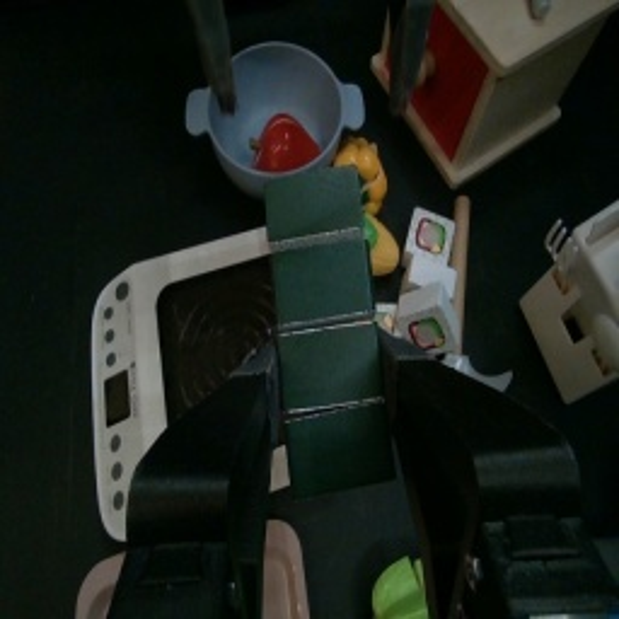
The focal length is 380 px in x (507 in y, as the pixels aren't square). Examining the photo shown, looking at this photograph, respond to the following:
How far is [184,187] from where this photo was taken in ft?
1.15

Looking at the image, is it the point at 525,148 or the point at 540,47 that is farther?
the point at 525,148

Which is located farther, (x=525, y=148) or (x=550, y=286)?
(x=525, y=148)

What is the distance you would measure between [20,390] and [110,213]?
0.421 ft

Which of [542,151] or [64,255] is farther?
[542,151]

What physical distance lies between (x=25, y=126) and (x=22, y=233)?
98mm

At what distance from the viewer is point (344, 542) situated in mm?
257

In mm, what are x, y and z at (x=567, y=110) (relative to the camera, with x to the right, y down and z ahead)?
(278, -161, 409)

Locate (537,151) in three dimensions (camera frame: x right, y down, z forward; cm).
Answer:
(23.2, -12.0, 38.6)

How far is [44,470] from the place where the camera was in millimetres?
268

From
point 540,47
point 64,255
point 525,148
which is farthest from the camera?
point 525,148

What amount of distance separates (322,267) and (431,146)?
0.28 metres

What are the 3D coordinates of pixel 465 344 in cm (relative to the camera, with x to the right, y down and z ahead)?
(12.5, 2.3, 30.8)

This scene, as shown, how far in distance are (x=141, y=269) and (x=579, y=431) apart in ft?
1.14

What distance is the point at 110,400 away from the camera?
263 millimetres

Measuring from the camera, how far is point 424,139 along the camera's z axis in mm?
364

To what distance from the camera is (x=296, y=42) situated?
0.42 meters

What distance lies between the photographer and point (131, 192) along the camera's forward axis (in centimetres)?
34.5

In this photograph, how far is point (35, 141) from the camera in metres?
0.36

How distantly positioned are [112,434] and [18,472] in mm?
77

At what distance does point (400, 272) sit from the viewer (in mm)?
324

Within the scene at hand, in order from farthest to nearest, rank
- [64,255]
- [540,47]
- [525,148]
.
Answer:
[525,148] > [64,255] > [540,47]

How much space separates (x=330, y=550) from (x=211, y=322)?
144 millimetres
